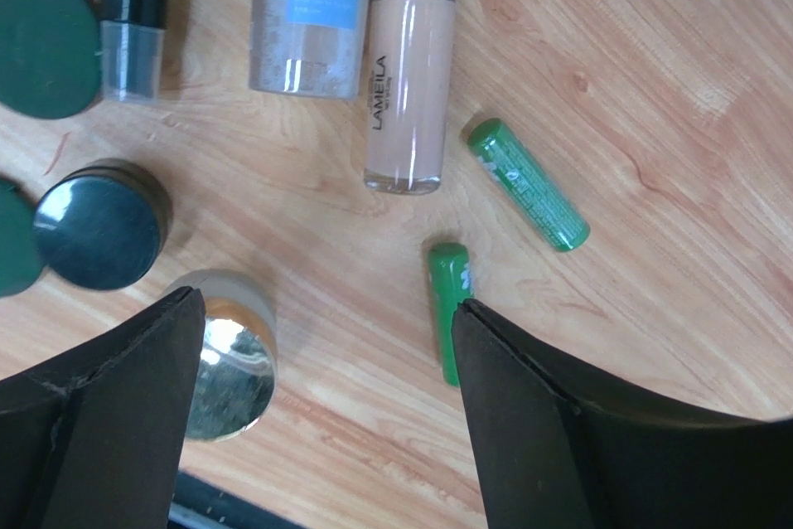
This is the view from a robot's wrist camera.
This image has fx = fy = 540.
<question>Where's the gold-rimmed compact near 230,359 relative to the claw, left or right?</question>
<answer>Hmm, left.</answer>
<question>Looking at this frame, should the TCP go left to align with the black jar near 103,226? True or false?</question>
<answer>true</answer>
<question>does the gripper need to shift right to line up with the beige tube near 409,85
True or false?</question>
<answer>true</answer>
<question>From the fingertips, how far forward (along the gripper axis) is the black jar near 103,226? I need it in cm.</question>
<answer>Approximately 4.6 cm.</answer>
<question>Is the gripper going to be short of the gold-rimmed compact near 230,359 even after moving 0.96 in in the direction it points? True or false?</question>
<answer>false</answer>
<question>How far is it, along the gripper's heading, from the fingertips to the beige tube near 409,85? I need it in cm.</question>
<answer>8.6 cm in the pointing direction.</answer>
